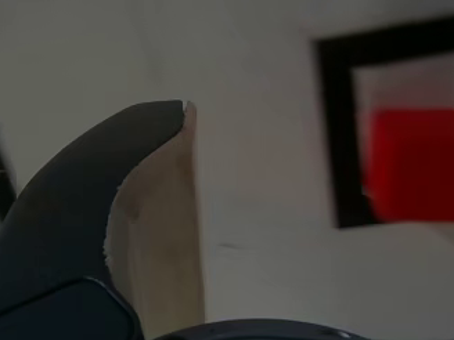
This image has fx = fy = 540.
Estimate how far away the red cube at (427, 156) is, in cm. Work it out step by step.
True size ≈ 5.2 cm
Edges: (427, 109), (427, 220)
Size in the image = 220 - 109 = 111 px
Depth = focal length * true size / size in the image = 540 * 5.2 / 111 = 25.3 cm
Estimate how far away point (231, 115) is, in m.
0.271
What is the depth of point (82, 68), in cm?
27.0
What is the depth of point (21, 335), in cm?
6.8
